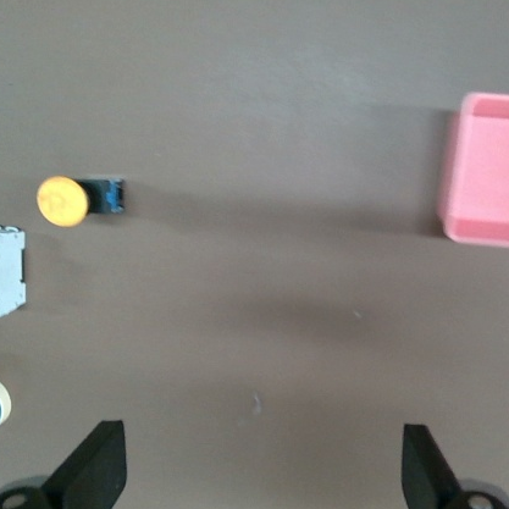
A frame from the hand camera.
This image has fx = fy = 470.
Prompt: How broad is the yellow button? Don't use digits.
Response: Four centimetres

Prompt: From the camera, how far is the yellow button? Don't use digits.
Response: Thirty-seven centimetres

